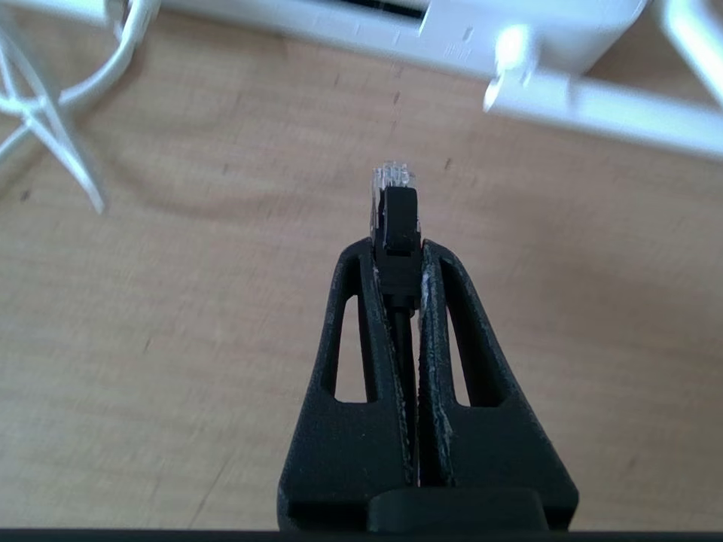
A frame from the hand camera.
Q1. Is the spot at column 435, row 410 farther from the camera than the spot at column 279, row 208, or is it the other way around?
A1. the spot at column 279, row 208

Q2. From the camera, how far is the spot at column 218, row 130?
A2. 156 millimeters

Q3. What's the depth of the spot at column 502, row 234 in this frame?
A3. 156 millimeters

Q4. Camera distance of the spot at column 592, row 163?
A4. 165 millimeters

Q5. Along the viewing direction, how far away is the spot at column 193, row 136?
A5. 155 millimeters

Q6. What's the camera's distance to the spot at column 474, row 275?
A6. 152 millimeters

